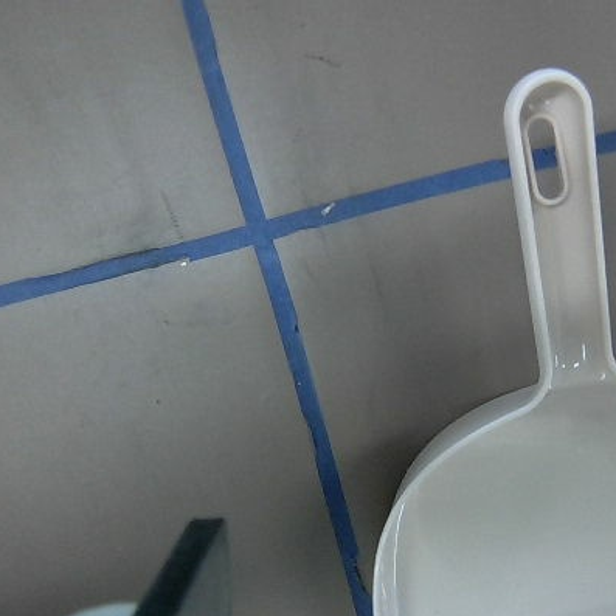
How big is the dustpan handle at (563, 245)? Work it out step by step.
Actual size: about 15.3 cm
Opposite edges: (542, 70), (581, 382)
Apparent size = sqrt((581 - 542)^2 + (382 - 70)^2) = 314 px
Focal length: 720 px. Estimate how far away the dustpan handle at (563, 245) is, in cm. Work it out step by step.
Depth = focal length * actual size / apparent size = 720 * 15.3 / 314 = 35.1 cm
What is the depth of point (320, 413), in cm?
36.6
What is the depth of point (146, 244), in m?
0.356
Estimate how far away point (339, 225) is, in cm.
35.4
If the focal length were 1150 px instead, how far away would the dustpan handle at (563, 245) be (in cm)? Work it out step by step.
Depth = focal length * actual size / apparent size = 1150 * 15.3 / 314 = 56.0 cm
